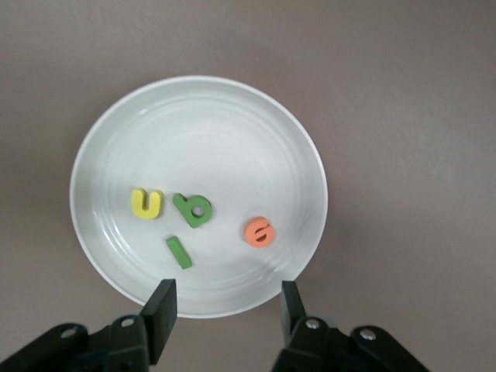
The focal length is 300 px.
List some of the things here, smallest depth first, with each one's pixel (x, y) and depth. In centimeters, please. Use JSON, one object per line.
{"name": "white plate", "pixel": [226, 142], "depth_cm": 24.2}
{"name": "yellow letter u", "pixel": [139, 208], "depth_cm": 24.4}

